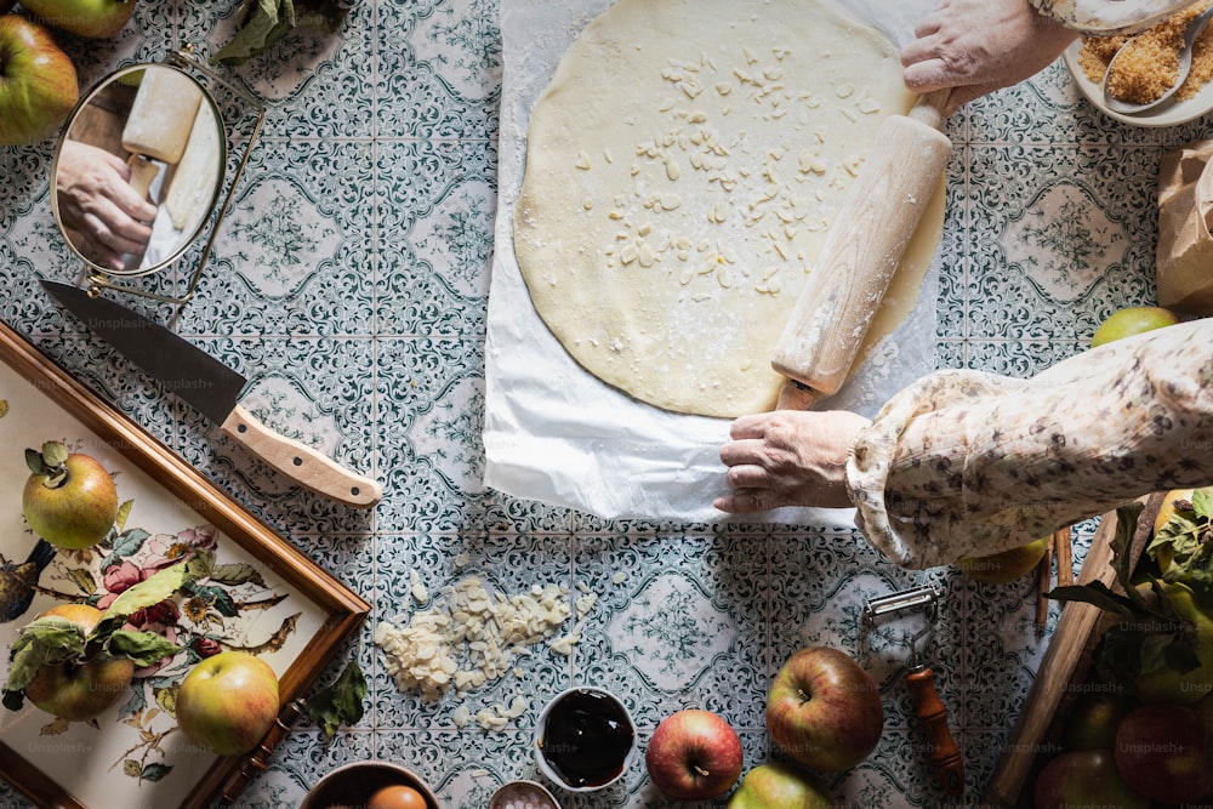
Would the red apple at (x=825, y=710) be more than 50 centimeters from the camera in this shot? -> yes
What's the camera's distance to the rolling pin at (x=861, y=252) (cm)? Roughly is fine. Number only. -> 89
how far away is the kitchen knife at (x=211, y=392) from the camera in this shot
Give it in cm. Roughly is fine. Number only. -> 93
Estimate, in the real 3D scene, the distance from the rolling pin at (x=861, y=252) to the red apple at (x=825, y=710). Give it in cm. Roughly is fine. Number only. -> 32
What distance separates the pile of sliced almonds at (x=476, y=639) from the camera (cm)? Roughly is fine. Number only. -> 93
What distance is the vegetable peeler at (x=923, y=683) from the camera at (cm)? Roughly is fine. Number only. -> 92
